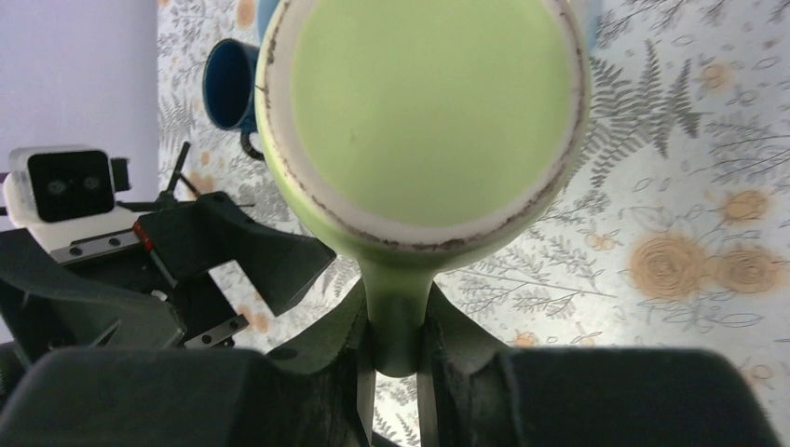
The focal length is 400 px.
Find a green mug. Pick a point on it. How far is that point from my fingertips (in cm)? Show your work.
Where the fingertips would meet: pixel (396, 277), depth ≈ 14.9 cm
Green mug: pixel (423, 93), depth ≈ 7.0 cm
Ahead = object depth − fingertip depth = 7.0 − 14.9 = -7.9 cm
Right of the fingertips ≈ 0.5 cm
Down from the fingertips ≈ -4.2 cm
Distance = √(ahead² + right² + down²) = √((-7.9)² + 0.5² + (-4.2)²) = 9.0 cm
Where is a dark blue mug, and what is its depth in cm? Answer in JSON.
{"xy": [228, 74], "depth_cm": 42.1}
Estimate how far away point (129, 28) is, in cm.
66.4
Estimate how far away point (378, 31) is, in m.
0.070
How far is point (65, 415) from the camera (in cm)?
3.1
